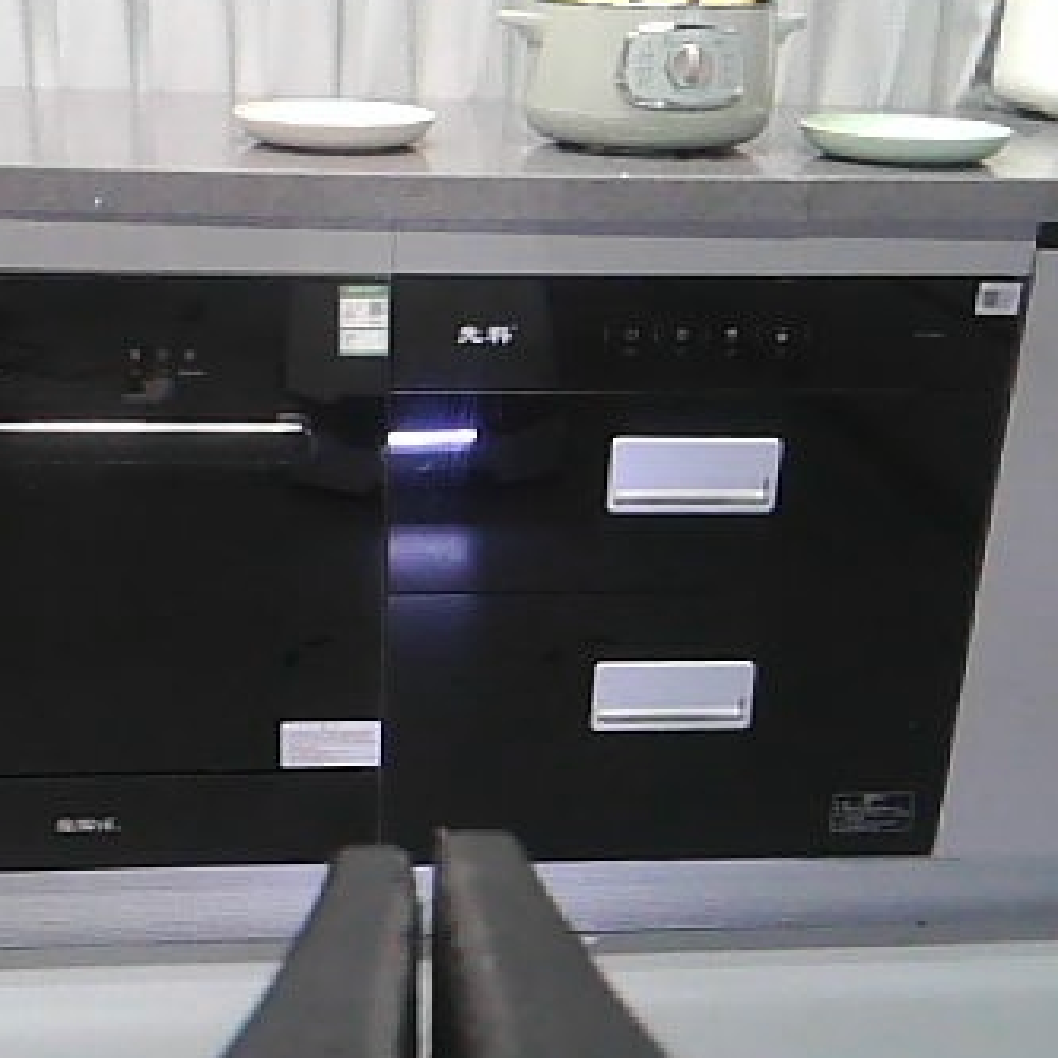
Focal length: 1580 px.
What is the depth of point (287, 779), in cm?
158.0
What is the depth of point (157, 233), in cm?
136.6
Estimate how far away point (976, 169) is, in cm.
143.2
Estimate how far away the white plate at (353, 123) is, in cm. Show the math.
Actual size ≈ 17.9 cm
Edges: (239, 123), (433, 123)
Size in the image = 433 − 239 = 194 px
Distance from the camera = focal length × actual size ÷ size in the image = 1580 × 17.9 ÷ 194 = 145.8 cm
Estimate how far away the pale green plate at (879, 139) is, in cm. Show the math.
Actual size ≈ 17.6 cm
Edges: (808, 139), (1008, 139)
Size in the image = 1008 − 808 = 200 px
Distance from the camera = focal length × actual size ÷ size in the image = 1580 × 17.6 ÷ 200 = 139.0 cm
